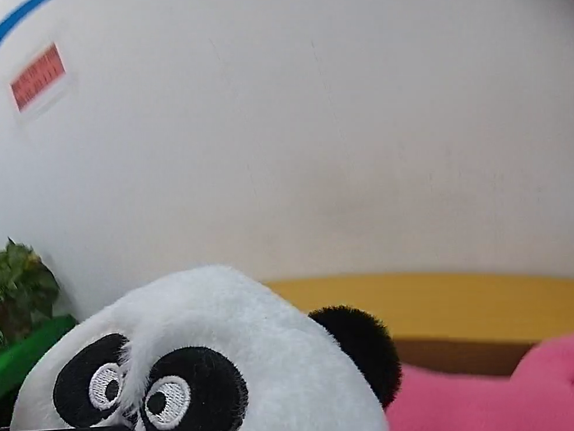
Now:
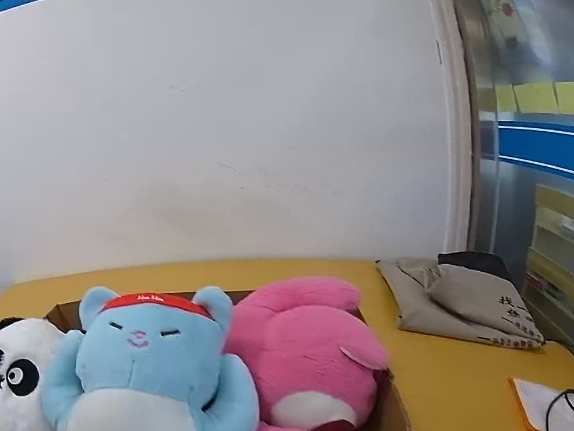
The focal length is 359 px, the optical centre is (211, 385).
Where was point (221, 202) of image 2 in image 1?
[405, 196]
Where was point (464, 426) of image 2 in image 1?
out of view
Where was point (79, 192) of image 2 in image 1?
[214, 184]
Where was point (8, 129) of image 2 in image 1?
[108, 116]
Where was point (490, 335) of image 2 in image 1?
out of view
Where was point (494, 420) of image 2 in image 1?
out of view
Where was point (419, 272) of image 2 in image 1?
out of view
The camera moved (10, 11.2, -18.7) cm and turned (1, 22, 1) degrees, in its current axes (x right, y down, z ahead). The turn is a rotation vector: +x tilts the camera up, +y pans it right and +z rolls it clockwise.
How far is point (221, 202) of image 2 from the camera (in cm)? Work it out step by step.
Same point in image 1: (405, 196)
Lens distortion: too large to triangulate
Estimated depth ≈ 79.8 cm
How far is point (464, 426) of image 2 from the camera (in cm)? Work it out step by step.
Same point in image 1: out of view, so can't triangulate
Estimated depth ≈ 33.5 cm
